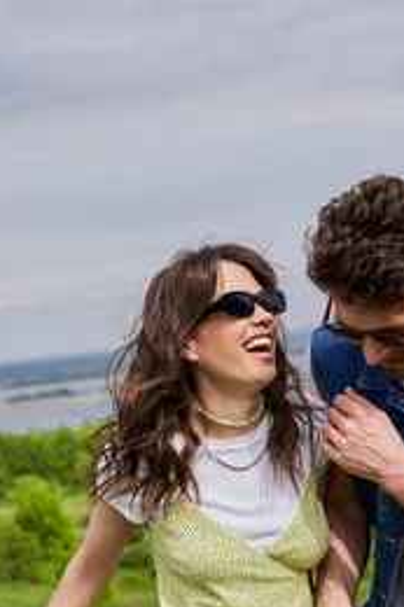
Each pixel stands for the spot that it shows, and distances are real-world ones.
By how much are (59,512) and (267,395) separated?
45888 millimetres

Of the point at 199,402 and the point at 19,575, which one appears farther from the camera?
the point at 19,575

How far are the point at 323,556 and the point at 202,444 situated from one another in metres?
0.41

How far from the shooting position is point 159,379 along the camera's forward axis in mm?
3508

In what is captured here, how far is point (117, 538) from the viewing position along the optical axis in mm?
3650

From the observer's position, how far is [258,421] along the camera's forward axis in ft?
11.7

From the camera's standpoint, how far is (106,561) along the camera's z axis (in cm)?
369

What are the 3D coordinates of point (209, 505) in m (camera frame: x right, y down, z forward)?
(0.02, 0.49, 3.48)

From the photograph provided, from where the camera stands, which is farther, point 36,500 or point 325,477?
point 36,500

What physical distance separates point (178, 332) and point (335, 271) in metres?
0.47

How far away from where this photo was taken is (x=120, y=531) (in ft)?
11.9

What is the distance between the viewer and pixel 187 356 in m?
3.53

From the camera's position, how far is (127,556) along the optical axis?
54506mm

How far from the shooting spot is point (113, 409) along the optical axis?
3.62m

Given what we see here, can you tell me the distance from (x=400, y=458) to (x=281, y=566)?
0.49 m

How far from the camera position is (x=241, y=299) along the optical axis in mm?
3469

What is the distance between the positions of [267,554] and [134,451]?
16.1 inches

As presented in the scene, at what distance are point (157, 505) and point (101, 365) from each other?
401mm

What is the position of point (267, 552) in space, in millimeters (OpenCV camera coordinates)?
(157, 598, 3444)

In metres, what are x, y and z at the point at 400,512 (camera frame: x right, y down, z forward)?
(0.49, 0.51, 3.54)

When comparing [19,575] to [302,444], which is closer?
[302,444]
